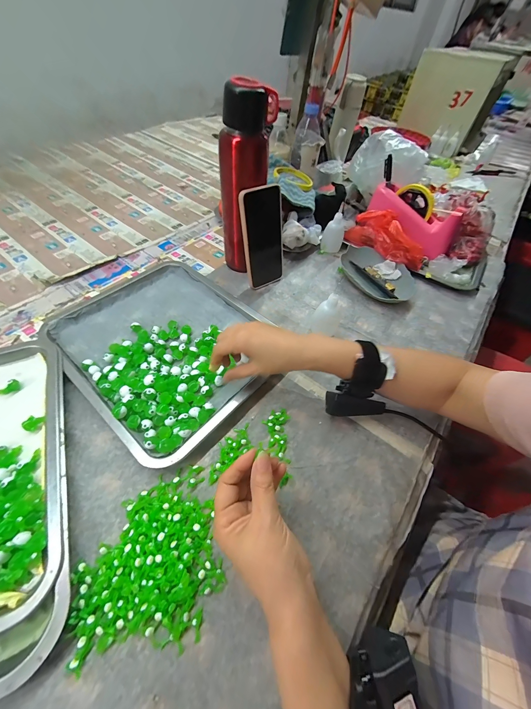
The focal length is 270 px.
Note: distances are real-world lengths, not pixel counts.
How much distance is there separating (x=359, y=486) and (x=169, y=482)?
0.22 metres

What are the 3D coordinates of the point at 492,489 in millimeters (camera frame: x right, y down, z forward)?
(669, 397, 783)

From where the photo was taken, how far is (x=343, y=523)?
289 millimetres

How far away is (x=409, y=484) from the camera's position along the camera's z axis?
318mm

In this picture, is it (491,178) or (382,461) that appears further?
(491,178)

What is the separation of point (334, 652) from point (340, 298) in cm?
46.1

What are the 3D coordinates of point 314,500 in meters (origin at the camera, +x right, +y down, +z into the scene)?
(0.056, 0.165, 0.300)

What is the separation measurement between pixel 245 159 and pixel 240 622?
0.55 metres

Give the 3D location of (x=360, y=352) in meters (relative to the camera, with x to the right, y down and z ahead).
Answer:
(0.110, -0.002, 0.308)

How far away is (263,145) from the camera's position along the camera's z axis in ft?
1.30

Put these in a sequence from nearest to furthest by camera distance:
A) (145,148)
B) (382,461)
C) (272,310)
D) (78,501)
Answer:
(78,501)
(382,461)
(272,310)
(145,148)

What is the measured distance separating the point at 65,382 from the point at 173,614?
0.29 m

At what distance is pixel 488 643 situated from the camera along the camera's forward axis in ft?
0.59

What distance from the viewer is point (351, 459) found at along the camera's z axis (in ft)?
1.08

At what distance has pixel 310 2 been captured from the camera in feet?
1.77

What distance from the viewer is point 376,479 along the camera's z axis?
12.48 inches

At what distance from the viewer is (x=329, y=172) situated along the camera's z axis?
667 mm

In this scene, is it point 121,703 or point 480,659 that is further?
point 121,703

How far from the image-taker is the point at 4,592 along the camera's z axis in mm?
231

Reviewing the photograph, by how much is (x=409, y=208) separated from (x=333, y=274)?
22.2 cm

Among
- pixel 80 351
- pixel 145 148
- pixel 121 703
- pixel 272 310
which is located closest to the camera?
pixel 121 703

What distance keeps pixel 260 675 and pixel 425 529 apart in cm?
28.2

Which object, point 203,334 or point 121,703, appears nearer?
point 121,703
